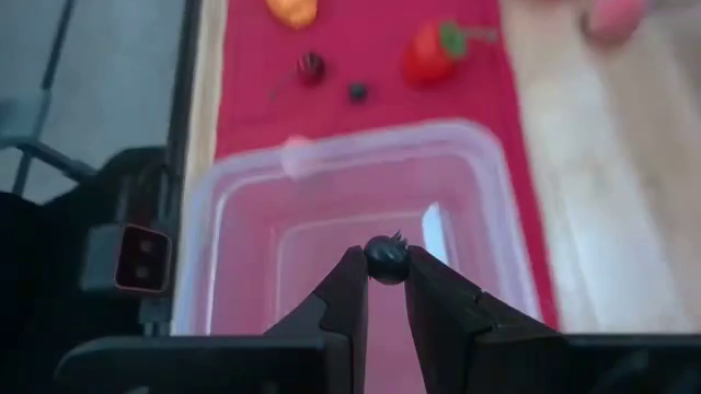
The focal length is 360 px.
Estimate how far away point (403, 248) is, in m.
0.10
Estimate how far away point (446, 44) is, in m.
0.24
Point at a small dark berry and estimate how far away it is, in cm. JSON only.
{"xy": [386, 259], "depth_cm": 9.7}
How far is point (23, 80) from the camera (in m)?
1.74
